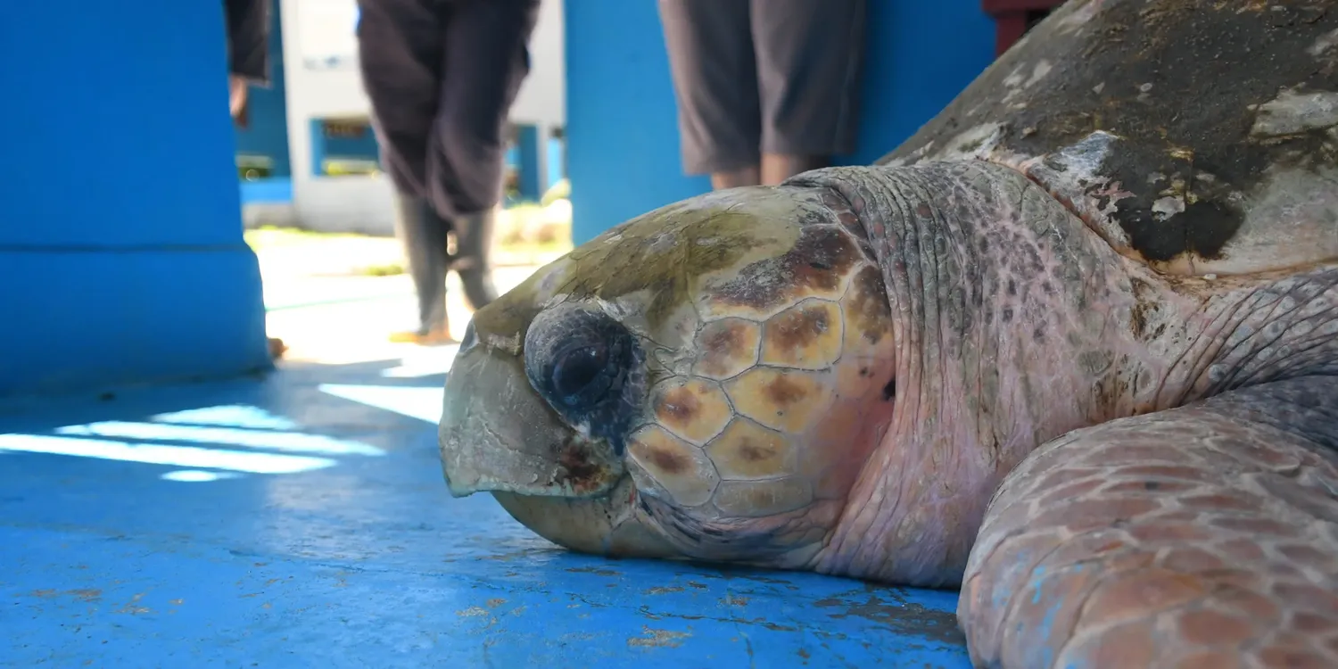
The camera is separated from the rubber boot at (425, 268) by 8 ft.
